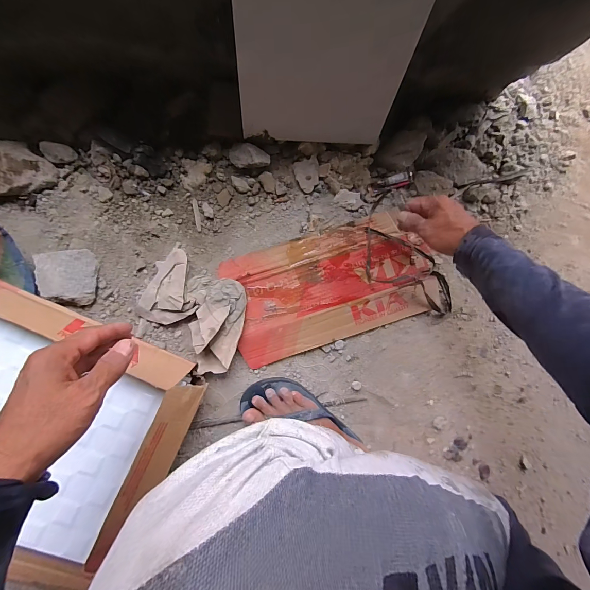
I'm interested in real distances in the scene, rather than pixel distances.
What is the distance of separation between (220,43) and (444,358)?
66.0 cm

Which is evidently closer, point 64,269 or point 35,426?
point 35,426

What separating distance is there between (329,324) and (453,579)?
403 mm

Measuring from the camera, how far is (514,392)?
61.7 cm

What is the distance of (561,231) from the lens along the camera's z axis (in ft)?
2.21

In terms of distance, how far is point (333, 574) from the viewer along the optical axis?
0.14 metres

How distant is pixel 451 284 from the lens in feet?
2.02

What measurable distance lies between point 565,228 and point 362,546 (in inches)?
31.82

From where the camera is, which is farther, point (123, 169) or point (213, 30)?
point (123, 169)

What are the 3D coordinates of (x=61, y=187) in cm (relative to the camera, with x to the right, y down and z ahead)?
(-42.3, -19.4, 55.7)

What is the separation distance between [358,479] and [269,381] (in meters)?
0.35

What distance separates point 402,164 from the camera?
60.1 centimetres

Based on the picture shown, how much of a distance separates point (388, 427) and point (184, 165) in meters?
0.62

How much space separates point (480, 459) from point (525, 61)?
73.9cm

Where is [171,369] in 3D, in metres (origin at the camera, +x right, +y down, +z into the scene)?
(-0.181, 0.109, 0.453)

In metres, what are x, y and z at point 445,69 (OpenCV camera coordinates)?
(0.270, -0.405, 0.553)

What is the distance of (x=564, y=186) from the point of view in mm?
695

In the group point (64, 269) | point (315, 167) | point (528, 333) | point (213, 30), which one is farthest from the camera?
point (315, 167)

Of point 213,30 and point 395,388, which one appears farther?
point 395,388

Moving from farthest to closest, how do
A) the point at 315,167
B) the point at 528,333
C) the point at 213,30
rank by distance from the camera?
the point at 315,167 → the point at 213,30 → the point at 528,333

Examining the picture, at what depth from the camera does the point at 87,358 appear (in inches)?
11.85

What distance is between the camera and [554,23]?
0.50 metres

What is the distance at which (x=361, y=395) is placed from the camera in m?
0.57
